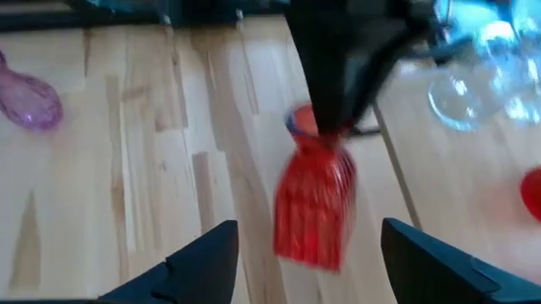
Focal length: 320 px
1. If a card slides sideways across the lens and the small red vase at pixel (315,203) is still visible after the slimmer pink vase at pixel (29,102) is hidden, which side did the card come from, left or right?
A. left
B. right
A
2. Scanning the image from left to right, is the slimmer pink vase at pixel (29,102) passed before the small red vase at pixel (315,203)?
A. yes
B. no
A
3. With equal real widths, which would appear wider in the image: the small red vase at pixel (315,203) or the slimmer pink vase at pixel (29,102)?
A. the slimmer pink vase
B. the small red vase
B
